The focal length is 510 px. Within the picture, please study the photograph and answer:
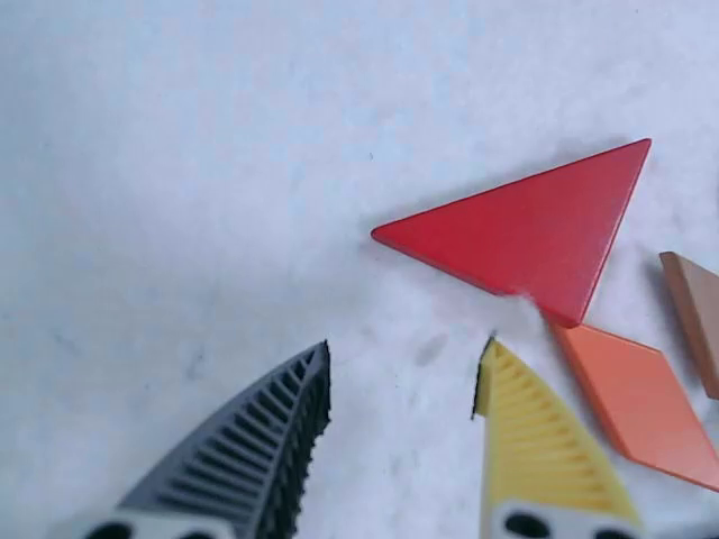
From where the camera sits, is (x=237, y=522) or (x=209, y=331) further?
(x=209, y=331)

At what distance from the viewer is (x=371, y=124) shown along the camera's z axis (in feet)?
0.55

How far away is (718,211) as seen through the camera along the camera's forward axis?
0.547ft

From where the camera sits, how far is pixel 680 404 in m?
0.16

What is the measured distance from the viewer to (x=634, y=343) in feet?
0.52

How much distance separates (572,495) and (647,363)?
0.307ft

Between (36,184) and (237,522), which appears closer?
(237,522)

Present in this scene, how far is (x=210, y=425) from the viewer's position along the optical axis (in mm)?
94

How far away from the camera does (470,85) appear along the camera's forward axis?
168 mm

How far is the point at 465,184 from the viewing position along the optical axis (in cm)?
16.6

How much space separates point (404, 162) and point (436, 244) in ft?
0.10

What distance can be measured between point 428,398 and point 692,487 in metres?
0.09

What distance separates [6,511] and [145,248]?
90 millimetres

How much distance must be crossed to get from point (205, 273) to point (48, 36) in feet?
0.31

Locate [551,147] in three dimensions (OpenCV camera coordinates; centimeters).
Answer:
(6.3, -4.0, 16.7)

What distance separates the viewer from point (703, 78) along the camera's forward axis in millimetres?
170

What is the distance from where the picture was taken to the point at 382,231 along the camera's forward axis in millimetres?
158

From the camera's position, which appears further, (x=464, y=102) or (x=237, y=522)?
(x=464, y=102)

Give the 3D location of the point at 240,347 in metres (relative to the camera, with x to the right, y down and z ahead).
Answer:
(-0.037, 0.024, 0.160)

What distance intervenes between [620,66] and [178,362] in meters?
0.17

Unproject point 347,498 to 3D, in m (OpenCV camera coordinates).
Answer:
(-0.004, 0.070, 0.156)
